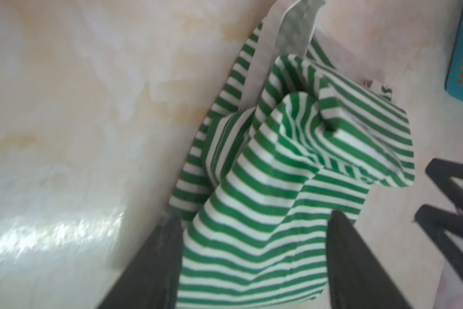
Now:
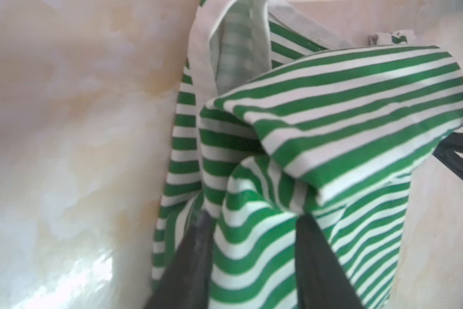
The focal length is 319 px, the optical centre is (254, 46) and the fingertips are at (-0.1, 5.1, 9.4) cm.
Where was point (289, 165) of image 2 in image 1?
[326, 110]
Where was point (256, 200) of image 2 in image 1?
[285, 128]
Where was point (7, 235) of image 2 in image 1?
[130, 79]
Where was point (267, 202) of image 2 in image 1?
[291, 132]
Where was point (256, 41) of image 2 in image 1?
[302, 35]
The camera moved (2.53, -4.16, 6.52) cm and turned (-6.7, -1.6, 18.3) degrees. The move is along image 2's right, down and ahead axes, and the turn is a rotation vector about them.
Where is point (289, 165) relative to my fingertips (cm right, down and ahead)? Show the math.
Match in image 1: (326, 110)
Lens distortion: small
Without the rotation = (326, 110) rotated by (6.7, 1.6, -18.3) degrees = (345, 46)
Disparity in y = 46 − 165 = -119 px
Pixels from centre = 46 − 46 = 0 px
Depth = (focal length × move down − pixels from centre × move ahead) ÷ disparity = (319 × (-4.16) − 0 × 6.52) ÷ (-119) = (-1327.04 − 0) ÷ (-119) = -1327.04 ÷ (-119) = 11.2 cm
Right of the camera ≈ 1.2 cm
Down from the camera ≈ 3.9 cm
From the fingertips = (right, down, depth) − fingertips = (1.2, 3.9, 11.2) − (-0.1, 5.1, 9.4) = (1.3, -1.2, 1.8) cm
Between the fingers? no
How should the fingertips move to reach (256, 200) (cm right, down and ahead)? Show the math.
Match in image 1: (285, 128)
Lens distortion: small
Without the rotation = (285, 128) rotated by (6.7, 1.6, -18.3) degrees = (311, 75)
Disparity in y = 75 − 200 = -125 px
Pixels from centre = 75 − 46 = 29 px
Depth = (focal length × move down − pixels from centre × move ahead) ÷ disparity = (319 × (-4.16) − 29 × 6.52) ÷ (-125) = (-1327.04 − 189.08) ÷ (-125) = -1516.12 ÷ (-125) = 12.1 cm
Right of the camera ≈ 0.1 cm
Down from the camera ≈ 5.5 cm
From the fingertips = (right, down, depth) − fingertips = (0.1, 5.5, 12.1) − (-0.1, 5.1, 9.4) = (0.2, 0.4, 2.7) cm
Between the fingers? no
